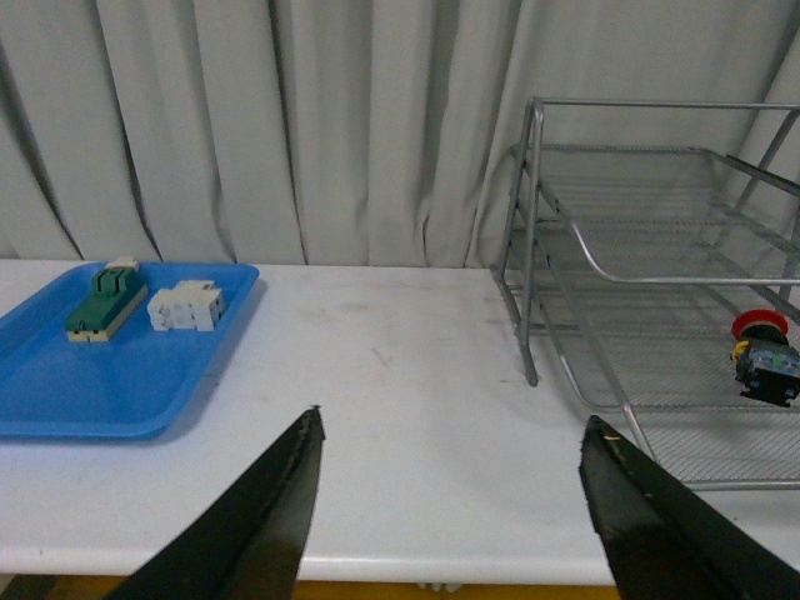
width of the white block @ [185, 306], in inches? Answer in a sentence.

A grasp on the white block @ [185, 306] requires a jaw opening of about 3.4 inches.

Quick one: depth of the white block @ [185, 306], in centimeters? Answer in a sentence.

The range from the camera to the white block @ [185, 306] is 58.1 centimeters.

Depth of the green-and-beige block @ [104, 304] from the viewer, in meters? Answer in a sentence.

In this image, the depth of the green-and-beige block @ [104, 304] is roughly 0.596 meters.

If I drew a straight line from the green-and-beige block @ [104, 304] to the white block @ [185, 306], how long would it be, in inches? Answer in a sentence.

The estimated distance from the white block @ [185, 306] to the green-and-beige block @ [104, 304] is 4.2 inches.

